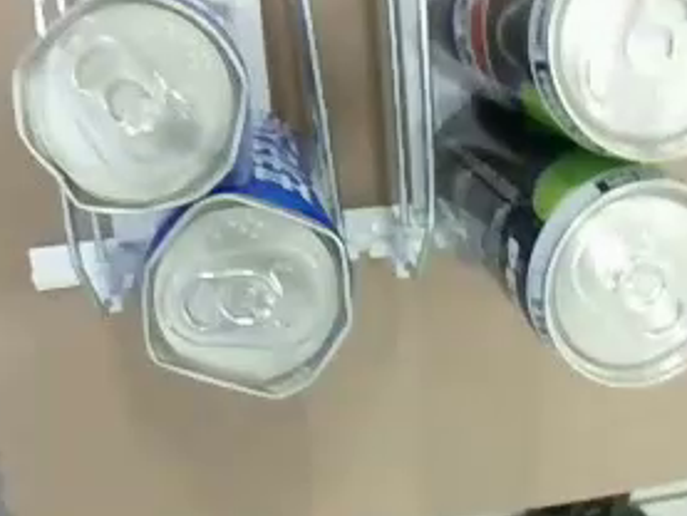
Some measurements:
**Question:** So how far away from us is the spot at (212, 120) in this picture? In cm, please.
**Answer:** ~19.7 centimetres

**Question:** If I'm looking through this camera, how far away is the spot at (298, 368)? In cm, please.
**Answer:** ~22.0 centimetres

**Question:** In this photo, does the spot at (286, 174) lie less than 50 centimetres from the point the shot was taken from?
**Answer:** yes

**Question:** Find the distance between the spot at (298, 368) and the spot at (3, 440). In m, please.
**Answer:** ~0.205 metres

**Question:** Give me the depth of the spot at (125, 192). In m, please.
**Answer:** ~0.200 metres

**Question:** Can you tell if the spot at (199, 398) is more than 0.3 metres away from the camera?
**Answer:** yes

